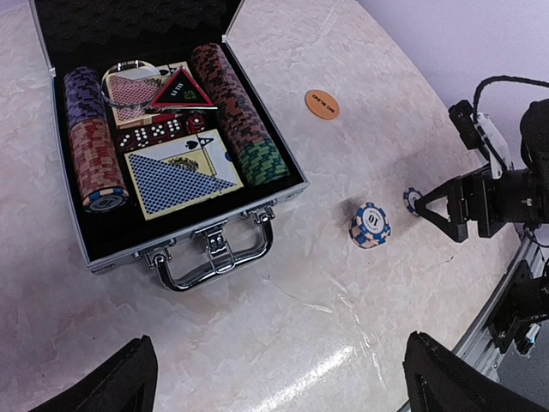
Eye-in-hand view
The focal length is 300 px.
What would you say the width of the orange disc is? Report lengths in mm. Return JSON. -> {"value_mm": 48}
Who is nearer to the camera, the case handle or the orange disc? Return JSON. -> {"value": "case handle"}
